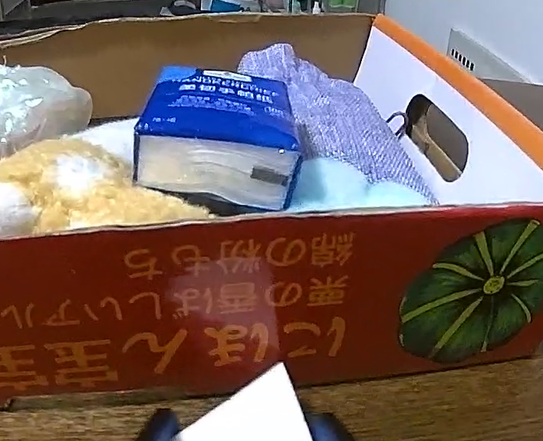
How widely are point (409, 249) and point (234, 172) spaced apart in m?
0.06

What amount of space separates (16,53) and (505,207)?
285 mm

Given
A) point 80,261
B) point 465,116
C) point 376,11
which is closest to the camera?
point 80,261

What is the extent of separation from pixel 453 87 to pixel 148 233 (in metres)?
0.18

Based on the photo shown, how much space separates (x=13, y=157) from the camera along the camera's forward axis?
183 millimetres

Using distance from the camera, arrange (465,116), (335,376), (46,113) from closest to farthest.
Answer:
(335,376), (465,116), (46,113)

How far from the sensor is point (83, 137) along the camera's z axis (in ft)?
0.69

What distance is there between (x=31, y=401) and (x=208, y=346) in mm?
67

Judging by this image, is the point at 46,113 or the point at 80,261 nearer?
the point at 80,261

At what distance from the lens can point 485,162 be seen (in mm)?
226

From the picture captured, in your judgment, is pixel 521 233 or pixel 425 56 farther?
pixel 425 56

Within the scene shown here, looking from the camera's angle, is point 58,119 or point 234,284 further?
point 58,119

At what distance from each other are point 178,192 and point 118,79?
6.97 inches

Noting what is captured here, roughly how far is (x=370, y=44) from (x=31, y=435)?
0.29 meters

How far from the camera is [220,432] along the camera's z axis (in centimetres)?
13.6

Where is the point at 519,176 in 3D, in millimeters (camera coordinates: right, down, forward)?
(93, -18, 203)

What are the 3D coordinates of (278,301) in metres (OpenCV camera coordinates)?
(0.002, 0.022, 0.156)

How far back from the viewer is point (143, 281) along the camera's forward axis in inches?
5.63

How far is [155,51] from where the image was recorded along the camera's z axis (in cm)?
32.9

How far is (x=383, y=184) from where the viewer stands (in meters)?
0.23

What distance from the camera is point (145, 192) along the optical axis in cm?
18.1

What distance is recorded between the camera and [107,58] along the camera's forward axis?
32.5cm

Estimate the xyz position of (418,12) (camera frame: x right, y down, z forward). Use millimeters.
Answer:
(421, -604, 1544)
